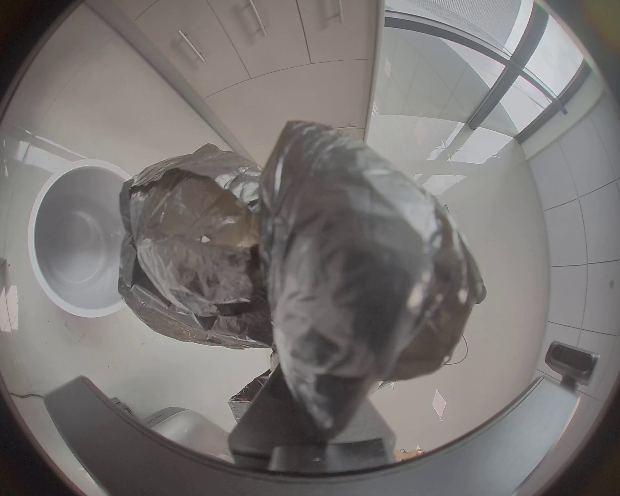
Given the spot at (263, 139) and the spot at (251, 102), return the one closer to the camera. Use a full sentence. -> The nearer to the camera, of the spot at (263, 139) and the spot at (251, 102), is the spot at (251, 102).
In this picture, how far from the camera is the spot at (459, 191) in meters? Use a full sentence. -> The spot at (459, 191) lies at roughly 0.981 meters from the camera.
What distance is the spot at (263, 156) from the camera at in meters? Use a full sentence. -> Looking through the camera, the spot at (263, 156) is about 0.921 meters away.
